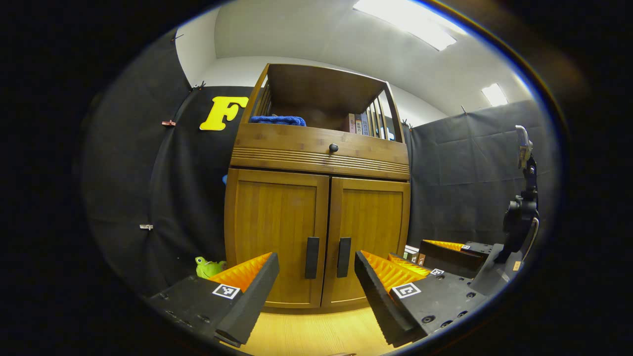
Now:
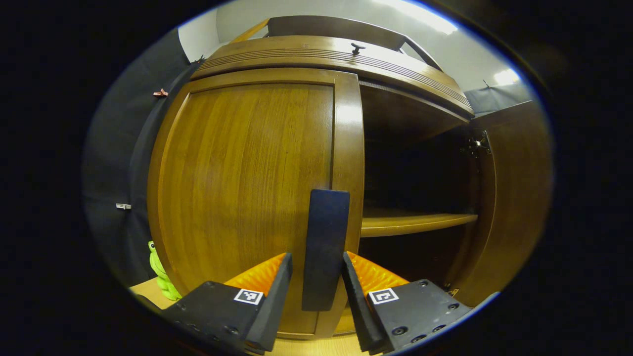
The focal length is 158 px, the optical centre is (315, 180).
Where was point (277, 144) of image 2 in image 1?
[294, 217]
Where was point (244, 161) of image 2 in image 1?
[282, 223]
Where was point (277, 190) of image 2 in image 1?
[295, 233]
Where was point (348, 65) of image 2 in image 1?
[325, 167]
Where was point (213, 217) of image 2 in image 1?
[269, 244]
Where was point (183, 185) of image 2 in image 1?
[251, 231]
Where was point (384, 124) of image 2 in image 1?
hidden
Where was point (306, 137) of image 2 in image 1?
[305, 214]
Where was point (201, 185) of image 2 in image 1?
[262, 232]
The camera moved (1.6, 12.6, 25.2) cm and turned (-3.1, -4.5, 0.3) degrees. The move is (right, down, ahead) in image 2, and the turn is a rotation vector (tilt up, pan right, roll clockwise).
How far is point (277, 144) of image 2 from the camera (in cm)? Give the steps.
In image 1: (294, 217)
Lens distortion: too large to triangulate
Depth by eye ≈ 14.7 cm
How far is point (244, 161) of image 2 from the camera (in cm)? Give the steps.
In image 1: (282, 223)
Lens distortion: too large to triangulate
Depth by eye ≈ 14.3 cm
